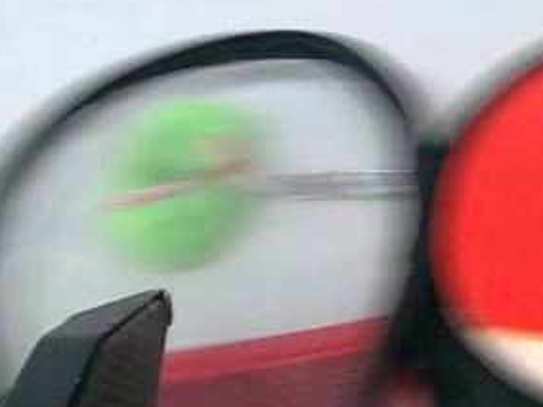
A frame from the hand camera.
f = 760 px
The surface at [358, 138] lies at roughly 29.2 centimetres from the camera.
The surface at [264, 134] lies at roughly 30.4 centimetres from the camera.
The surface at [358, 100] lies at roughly 30.8 centimetres from the camera.
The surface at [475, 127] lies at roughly 26.9 centimetres from the camera.
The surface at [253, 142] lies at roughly 30.3 centimetres from the camera.
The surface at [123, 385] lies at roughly 8.5 centimetres from the camera.
